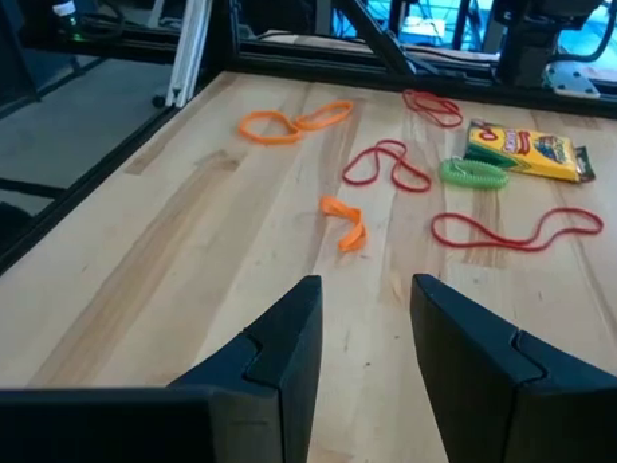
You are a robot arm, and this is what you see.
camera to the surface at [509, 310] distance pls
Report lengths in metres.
0.262 metres
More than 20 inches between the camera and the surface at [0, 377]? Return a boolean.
false
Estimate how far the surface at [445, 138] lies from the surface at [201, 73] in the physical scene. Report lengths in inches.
12.0 inches
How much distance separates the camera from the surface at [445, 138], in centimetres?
42.6 centimetres
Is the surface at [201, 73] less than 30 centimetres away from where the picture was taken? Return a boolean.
false
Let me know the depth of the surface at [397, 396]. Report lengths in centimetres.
22.0 centimetres
